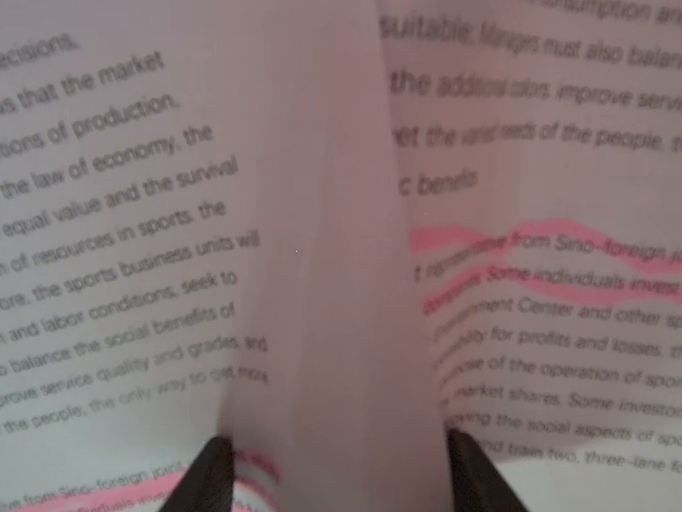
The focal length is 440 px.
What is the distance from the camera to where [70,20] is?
66 mm

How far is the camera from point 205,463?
0.086 meters

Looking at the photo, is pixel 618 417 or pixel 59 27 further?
pixel 618 417

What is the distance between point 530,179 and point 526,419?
1.97 inches

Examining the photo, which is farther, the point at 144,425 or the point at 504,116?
the point at 144,425

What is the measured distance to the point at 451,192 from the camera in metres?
0.080

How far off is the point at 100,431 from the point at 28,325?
2.7cm

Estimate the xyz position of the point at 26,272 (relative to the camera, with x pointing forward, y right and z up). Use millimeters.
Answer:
(83, -60, -3)

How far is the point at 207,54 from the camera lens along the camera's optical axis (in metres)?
0.069

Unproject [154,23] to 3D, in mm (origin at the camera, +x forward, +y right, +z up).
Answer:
(67, -30, 35)

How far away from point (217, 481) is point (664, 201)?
95 mm

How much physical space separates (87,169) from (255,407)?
2.21 inches

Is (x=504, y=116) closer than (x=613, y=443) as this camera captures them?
Yes

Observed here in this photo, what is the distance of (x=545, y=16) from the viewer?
0.225 feet

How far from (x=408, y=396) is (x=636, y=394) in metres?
0.048

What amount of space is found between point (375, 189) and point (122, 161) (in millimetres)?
45

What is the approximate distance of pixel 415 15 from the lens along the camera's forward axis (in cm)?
6.8

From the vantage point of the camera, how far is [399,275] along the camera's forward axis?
0.085 meters

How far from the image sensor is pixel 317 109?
0.074m

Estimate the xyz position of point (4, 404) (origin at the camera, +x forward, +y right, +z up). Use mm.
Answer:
(95, -72, -29)

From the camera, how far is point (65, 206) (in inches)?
3.09
